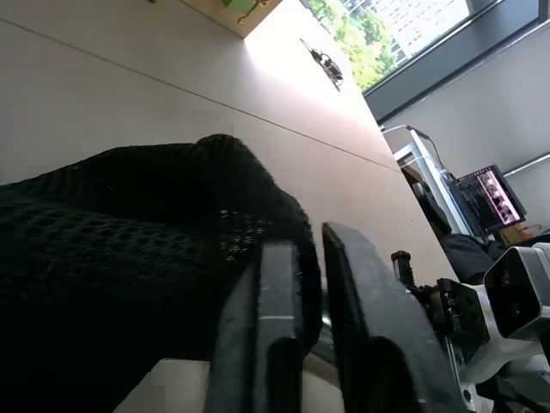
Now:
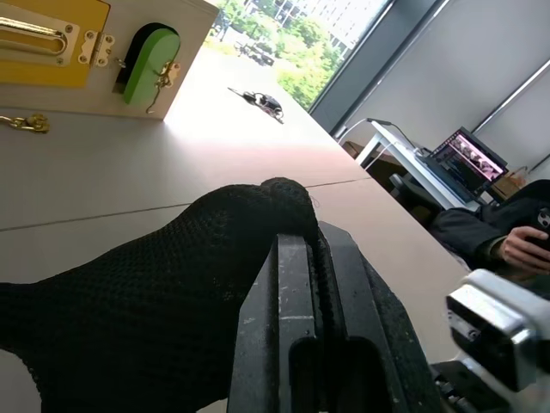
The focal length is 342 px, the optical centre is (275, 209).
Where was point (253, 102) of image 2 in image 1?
[319, 61]
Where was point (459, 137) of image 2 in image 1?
[489, 173]
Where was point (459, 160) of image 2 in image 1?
[481, 195]
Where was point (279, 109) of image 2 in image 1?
[340, 77]
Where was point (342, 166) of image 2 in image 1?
[380, 151]
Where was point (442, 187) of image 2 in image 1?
[457, 213]
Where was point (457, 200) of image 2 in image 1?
[467, 230]
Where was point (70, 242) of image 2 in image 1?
[157, 96]
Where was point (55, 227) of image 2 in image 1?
[148, 79]
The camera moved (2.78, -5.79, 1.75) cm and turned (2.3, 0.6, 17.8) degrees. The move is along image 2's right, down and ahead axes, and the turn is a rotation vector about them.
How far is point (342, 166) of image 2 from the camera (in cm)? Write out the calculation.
Match in image 1: (380, 151)
Lens distortion: small
With the camera's turn undone = (380, 151) rotated by (-2.3, -0.6, -17.8) degrees = (355, 137)
Disparity in y = 137 - 166 = -29 px
Pixels from centre = 137 - 209 = -72 px
Depth = (focal length * move down - pixels from centre * move ahead) / disparity = (342 * (-5.79) - (-72) * 1.75) / (-29) = (-1980.18 - (-126)) / (-29) = -1854.18 / (-29) = 63.9 cm
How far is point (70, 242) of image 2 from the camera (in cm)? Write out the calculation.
Match in image 1: (157, 96)
Lens distortion: small
With the camera's turn undone = (157, 96) rotated by (-2.3, -0.6, -17.8) degrees = (128, 152)
Disparity in y = 152 - 242 = -90 px
Pixels from centre = 152 - 209 = -57 px
Depth = (focal length * move down - pixels from centre * move ahead) / disparity = (342 * (-5.79) - (-57) * 1.75) / (-90) = (-1980.18 - (-99.75)) / (-90) = -1880.43 / (-90) = 20.9 cm
